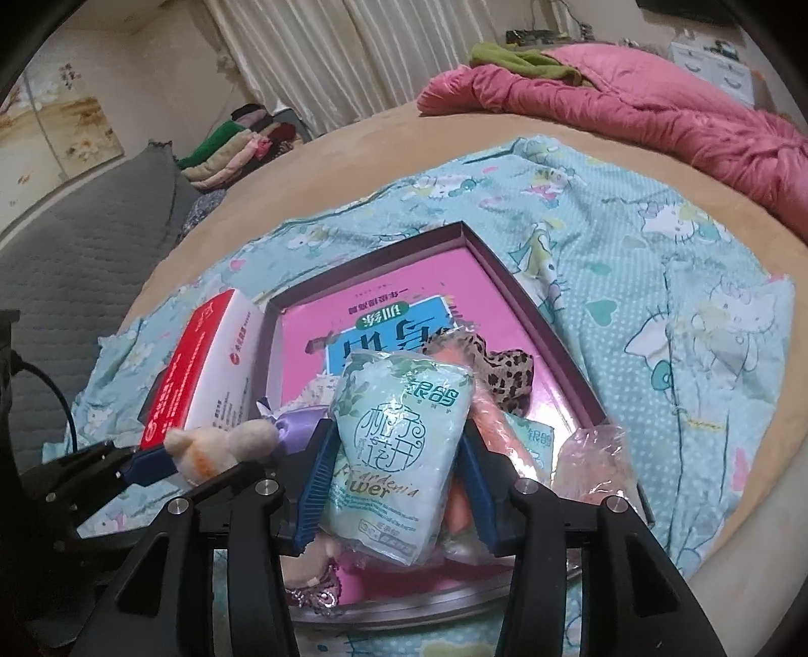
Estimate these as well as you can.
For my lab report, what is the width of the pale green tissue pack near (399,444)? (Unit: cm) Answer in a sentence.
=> The pale green tissue pack near (399,444) measures 4.0 cm across.
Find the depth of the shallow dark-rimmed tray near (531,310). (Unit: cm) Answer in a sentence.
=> The z-distance from the camera to the shallow dark-rimmed tray near (531,310) is 20.5 cm.
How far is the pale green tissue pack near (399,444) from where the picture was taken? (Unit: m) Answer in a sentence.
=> The camera is separated from the pale green tissue pack near (399,444) by 0.101 m.
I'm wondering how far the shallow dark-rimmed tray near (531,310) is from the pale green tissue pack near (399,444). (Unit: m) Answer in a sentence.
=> As the crow flies, the pale green tissue pack near (399,444) to the shallow dark-rimmed tray near (531,310) is 0.152 m.
